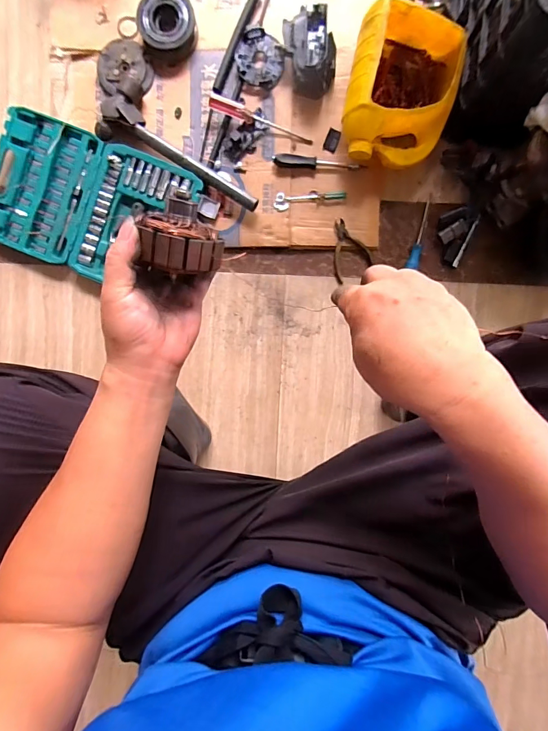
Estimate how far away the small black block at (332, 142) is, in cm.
68.9
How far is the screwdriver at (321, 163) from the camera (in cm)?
68.4
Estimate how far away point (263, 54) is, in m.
0.67
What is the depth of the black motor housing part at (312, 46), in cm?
65.1
